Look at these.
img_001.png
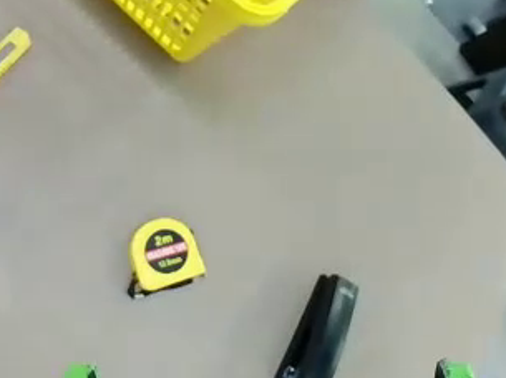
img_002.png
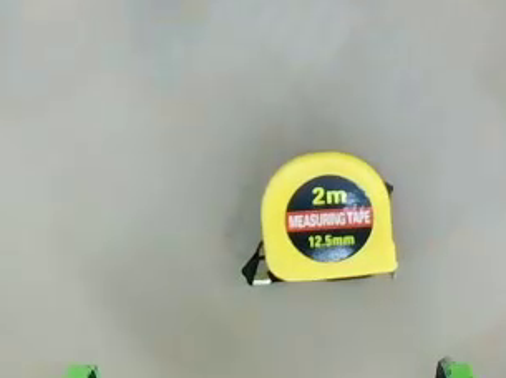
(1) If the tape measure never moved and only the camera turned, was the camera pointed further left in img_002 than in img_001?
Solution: yes
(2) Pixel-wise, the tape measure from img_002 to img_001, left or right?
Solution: left
